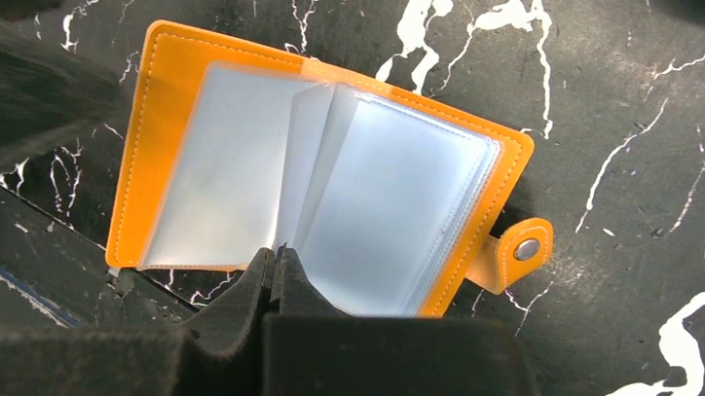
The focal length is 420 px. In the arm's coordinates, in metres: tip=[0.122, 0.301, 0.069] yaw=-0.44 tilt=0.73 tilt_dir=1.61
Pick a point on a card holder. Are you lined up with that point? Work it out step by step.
Card holder: at (167, 97)
Going straight down, the gripper lands at: (310, 230)
Offset right in the image ≈ -0.037 m
Offset up in the image ≈ 0.055 m
Image right, in the arm's axes = (cos(yaw), sin(yaw)) = (cos(-0.44), sin(-0.44)) = (0.905, -0.426)
Image up, in the arm's axes = (-sin(yaw), cos(yaw)) = (0.426, 0.905)
Move = offset right × image right + offset up × image up = -0.037 × (0.905, -0.426) + 0.055 × (0.426, 0.905) = (-0.010, 0.066) m
New position = tip + move = (0.122, 0.301) + (-0.010, 0.066) = (0.112, 0.367) m
Distance to move = √((-0.010)² + 0.066²) = 0.067 m
Lined up (within 0.02 m)? 0.067 ≥ 0.02, so no
